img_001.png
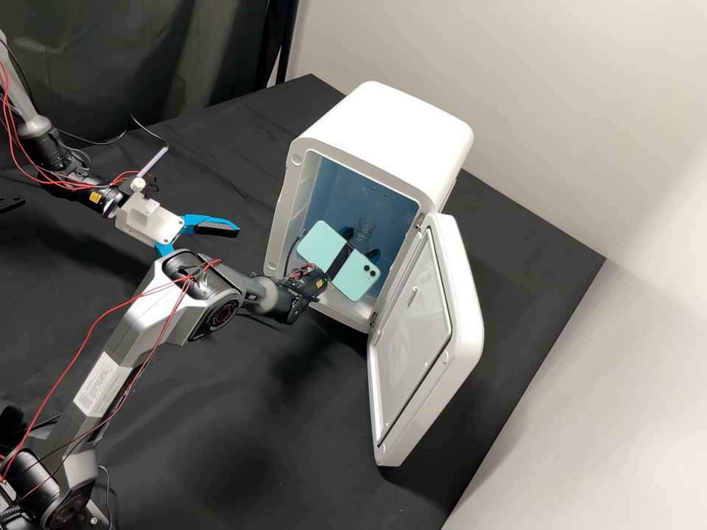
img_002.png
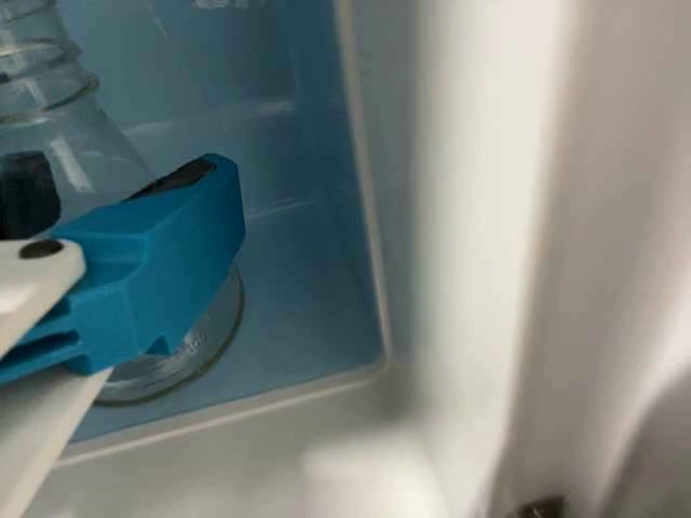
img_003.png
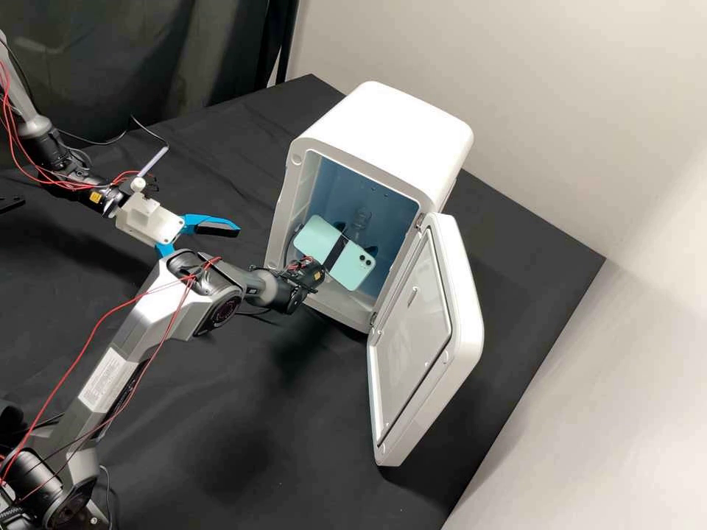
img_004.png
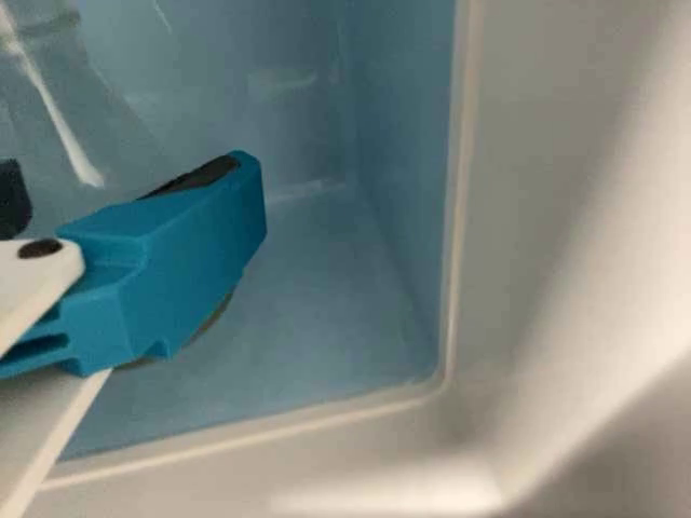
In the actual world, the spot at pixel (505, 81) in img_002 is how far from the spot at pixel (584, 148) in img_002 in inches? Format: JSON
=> {"value_in": 0.5}
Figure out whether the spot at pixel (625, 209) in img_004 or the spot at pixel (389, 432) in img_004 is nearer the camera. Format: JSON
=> {"value": "spot at pixel (625, 209) in img_004"}
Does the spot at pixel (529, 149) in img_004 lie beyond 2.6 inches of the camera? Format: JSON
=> {"value": true}
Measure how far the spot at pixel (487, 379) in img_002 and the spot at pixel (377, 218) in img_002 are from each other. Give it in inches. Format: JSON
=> {"value_in": 2.7}
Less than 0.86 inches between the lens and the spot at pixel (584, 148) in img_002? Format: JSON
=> {"value": false}
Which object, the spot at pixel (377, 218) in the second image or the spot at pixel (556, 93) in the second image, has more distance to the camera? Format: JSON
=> {"value": "spot at pixel (377, 218) in the second image"}
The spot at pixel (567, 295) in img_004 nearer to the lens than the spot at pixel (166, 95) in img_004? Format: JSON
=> {"value": true}
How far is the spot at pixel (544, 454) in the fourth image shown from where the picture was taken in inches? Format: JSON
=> {"value_in": 3.9}
